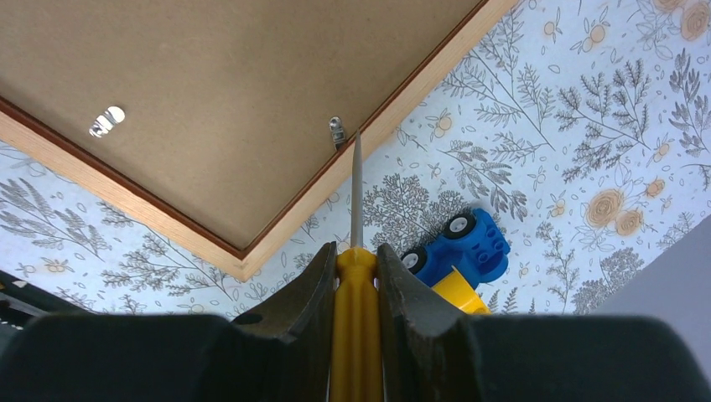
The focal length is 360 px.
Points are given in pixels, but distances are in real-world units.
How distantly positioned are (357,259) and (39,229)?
230 millimetres

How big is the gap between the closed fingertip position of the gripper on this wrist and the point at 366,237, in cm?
13.9

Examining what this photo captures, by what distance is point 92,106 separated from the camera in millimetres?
201

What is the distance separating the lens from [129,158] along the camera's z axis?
216mm

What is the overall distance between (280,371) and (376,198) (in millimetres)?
230

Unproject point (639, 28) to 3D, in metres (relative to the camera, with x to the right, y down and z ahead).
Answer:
(0.211, -0.133, 0.270)

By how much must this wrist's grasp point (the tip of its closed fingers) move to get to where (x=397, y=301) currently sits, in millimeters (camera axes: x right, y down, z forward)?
(10, 4, -66)

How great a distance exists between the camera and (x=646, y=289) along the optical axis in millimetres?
402

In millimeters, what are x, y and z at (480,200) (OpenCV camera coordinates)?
(100, -4, 299)

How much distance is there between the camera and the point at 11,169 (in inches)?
8.35

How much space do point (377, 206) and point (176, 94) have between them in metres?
0.154

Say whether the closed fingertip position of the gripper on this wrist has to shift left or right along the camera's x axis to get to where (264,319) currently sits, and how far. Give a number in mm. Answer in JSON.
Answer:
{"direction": "left", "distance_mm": 18}

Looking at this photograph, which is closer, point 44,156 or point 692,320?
point 44,156

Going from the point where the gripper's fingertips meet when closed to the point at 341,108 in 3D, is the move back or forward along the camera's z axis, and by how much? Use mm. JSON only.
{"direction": "forward", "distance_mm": 86}

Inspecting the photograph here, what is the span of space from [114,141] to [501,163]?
26.9 cm

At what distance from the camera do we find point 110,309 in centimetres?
26.3

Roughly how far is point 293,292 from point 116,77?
0.605ft

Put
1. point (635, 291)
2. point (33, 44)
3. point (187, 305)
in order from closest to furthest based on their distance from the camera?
point (33, 44) < point (187, 305) < point (635, 291)

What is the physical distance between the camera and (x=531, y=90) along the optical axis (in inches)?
10.61

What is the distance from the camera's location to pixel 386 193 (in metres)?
0.277

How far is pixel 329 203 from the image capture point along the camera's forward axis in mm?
269

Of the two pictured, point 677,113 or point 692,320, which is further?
point 692,320

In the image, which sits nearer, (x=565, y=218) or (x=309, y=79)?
(x=309, y=79)

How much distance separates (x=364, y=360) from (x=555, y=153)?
271 millimetres

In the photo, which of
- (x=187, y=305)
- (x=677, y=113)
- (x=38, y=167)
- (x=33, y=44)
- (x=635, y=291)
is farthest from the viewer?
(x=635, y=291)

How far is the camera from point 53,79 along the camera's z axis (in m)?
0.192

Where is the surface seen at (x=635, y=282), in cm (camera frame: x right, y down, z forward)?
(30.3, 8.5, 39.2)
